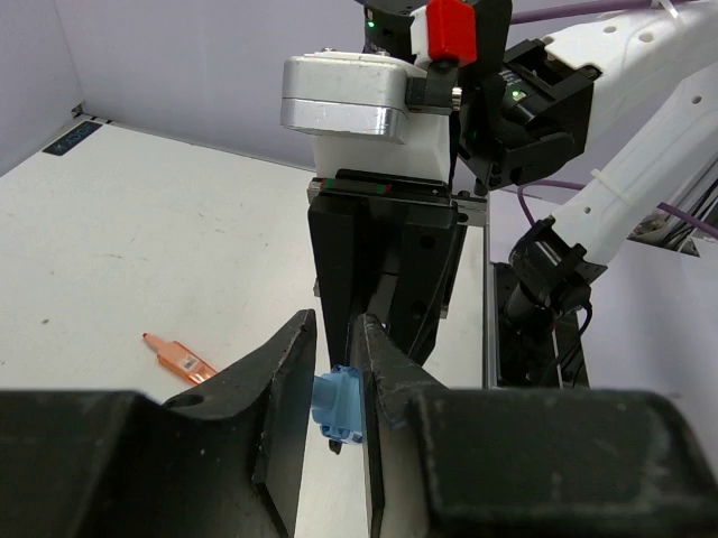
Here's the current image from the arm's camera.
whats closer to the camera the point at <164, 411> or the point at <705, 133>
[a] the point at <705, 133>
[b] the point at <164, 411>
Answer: [b]
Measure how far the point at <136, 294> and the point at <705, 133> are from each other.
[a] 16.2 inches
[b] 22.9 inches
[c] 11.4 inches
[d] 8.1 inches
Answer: [b]
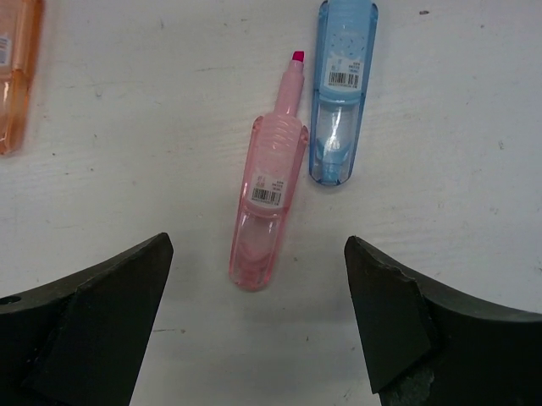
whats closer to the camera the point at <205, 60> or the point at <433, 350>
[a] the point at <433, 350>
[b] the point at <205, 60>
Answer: [a]
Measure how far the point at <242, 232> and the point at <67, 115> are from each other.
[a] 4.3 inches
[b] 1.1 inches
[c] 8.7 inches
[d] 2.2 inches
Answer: [a]
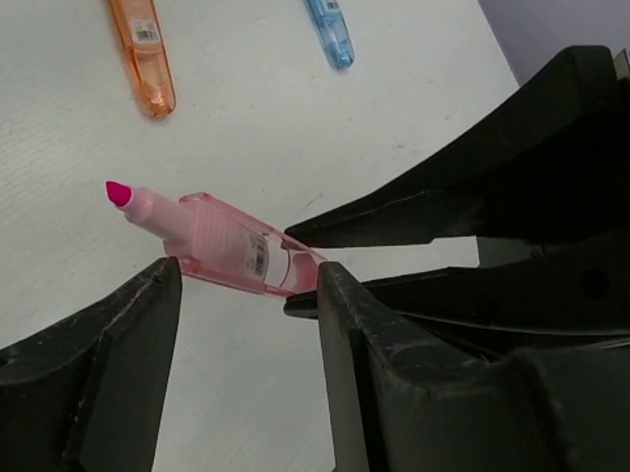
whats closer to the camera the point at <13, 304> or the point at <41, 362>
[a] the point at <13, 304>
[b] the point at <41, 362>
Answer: [b]
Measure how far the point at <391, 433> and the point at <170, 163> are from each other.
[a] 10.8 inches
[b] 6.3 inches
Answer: [a]
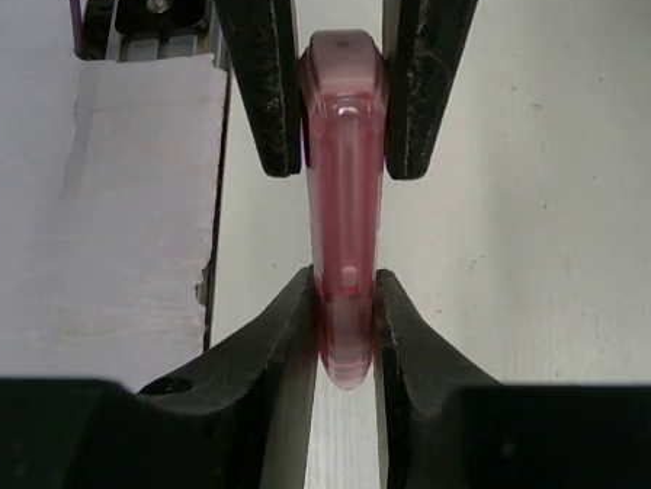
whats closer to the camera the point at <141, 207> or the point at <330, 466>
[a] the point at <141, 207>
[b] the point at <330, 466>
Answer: [b]
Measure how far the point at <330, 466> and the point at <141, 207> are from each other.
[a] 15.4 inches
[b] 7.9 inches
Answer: [b]
